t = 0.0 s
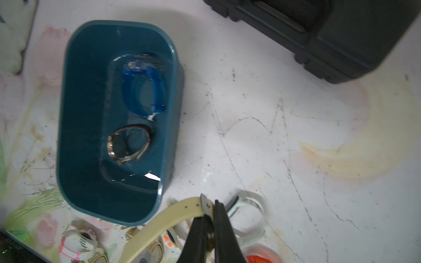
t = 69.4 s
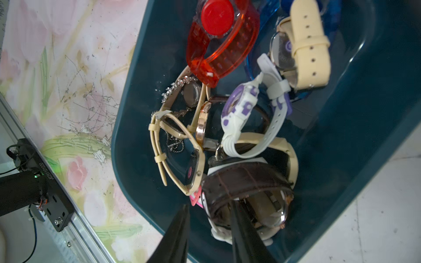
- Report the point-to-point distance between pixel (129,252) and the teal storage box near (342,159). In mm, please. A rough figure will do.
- 317 mm.
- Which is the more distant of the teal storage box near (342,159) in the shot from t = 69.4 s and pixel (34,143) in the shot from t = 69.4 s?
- Pixel (34,143) in the shot from t = 69.4 s.
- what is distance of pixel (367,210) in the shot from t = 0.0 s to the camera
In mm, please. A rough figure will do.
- 204 mm.
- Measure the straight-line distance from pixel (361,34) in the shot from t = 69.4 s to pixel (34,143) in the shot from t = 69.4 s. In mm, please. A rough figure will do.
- 543 mm.
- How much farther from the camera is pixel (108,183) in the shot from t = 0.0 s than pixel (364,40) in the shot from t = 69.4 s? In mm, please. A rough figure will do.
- 145 mm.
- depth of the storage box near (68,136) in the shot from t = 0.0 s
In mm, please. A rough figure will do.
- 215 mm.
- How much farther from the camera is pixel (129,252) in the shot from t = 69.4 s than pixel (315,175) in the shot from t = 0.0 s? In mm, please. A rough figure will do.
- 32 mm.
